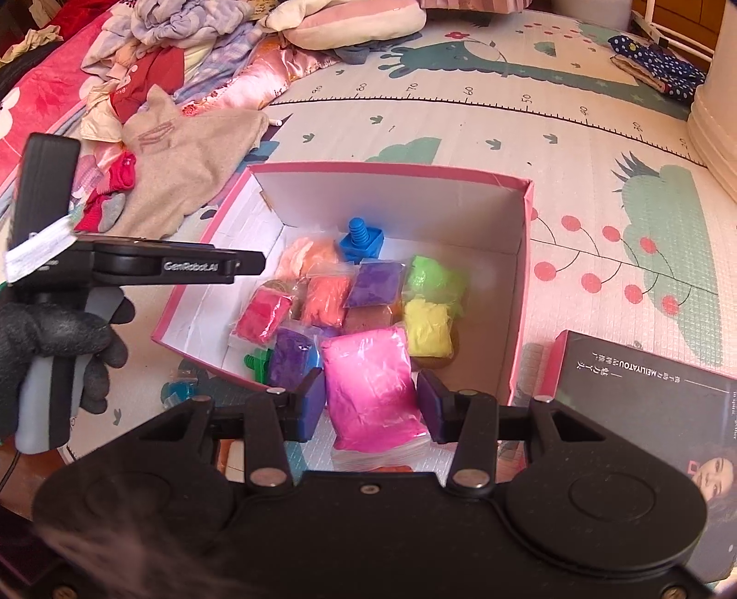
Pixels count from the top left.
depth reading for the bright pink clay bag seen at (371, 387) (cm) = 13.4
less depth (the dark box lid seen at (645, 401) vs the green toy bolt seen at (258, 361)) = dark box lid
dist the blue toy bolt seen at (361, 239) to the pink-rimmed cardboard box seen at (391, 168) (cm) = 8.6
